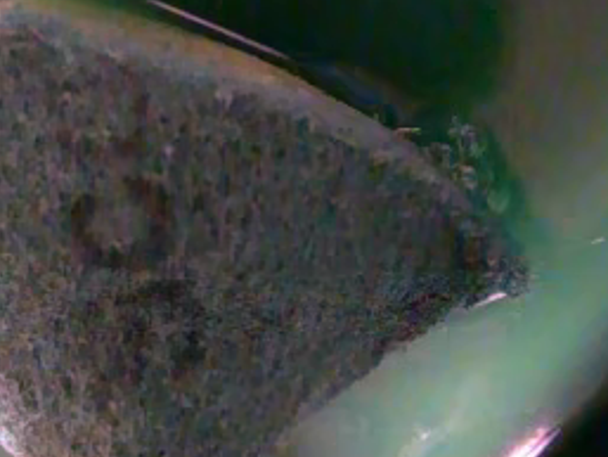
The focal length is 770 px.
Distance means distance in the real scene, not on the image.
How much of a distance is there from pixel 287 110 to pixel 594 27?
0.112 ft

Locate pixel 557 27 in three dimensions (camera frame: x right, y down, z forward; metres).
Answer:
(0.024, -0.019, 0.082)

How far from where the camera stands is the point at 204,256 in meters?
0.068

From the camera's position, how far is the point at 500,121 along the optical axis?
8.6cm

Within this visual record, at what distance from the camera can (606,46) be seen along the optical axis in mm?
84

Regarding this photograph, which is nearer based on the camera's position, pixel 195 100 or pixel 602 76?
pixel 195 100

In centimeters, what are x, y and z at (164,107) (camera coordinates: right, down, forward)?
(-1.2, -1.0, 6.5)

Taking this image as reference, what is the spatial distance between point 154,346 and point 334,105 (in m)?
0.028

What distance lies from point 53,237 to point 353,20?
36 mm

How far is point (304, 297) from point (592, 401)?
0.163 feet

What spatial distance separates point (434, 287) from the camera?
7.7 centimetres

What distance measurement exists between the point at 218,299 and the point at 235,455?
0.015 m

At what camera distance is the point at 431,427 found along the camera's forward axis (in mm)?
106

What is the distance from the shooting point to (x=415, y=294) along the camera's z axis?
77mm

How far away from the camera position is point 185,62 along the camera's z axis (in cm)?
6.7

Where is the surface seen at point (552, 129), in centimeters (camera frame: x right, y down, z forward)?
(2.5, -1.0, 8.7)

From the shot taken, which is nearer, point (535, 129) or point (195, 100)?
point (195, 100)

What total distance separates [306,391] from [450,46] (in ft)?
0.122

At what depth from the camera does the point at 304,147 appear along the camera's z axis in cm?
6.9

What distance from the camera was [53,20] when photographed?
0.066 m
